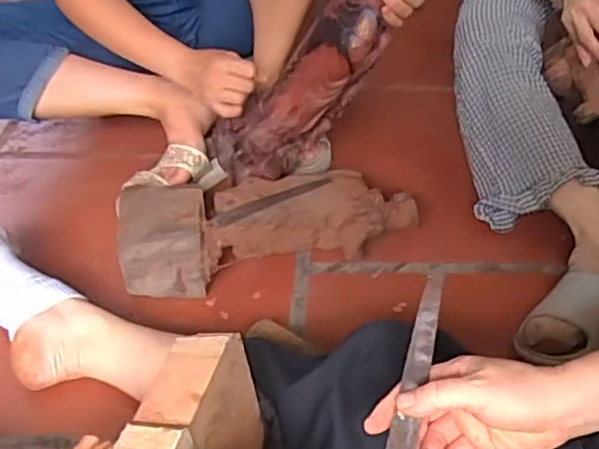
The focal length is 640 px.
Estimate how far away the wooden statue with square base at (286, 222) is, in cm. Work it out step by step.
Endpoints: (116, 247), (416, 222)
Physical span ~ 39.6 cm
Span in pixels = sqrt((416 - 116)**2 + (247 - 222)**2) = 301 px
Distance from the camera = focal length * physical span / span in pixels = 640 * 39.6 / 301 = 84.2 cm
